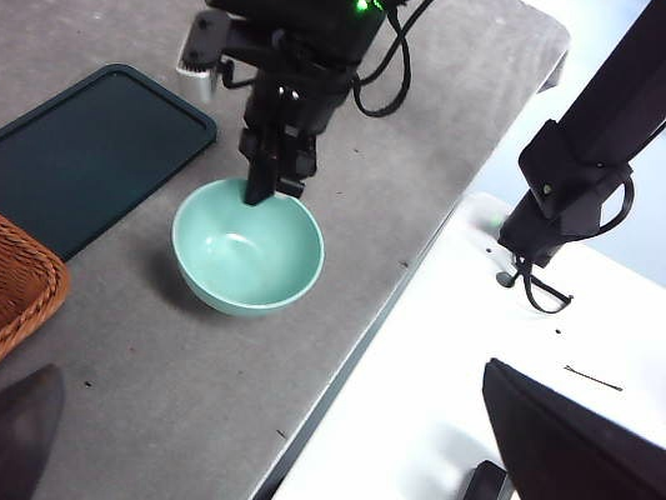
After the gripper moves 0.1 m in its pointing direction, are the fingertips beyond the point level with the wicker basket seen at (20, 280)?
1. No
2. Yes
1.
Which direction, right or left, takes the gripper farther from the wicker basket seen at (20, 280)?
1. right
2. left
1.
